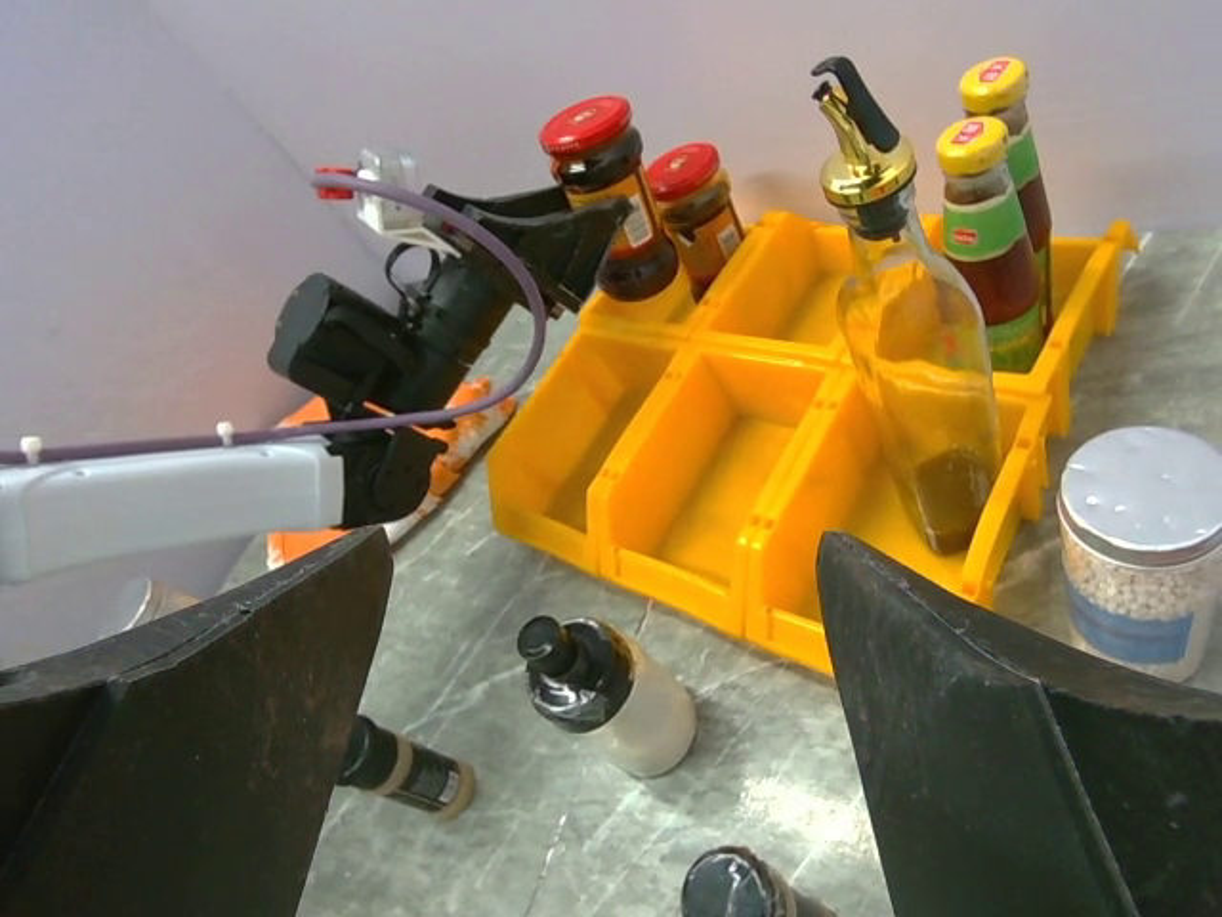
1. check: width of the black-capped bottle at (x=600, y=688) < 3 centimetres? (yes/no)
No.
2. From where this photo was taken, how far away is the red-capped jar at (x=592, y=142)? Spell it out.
Forty-nine centimetres.
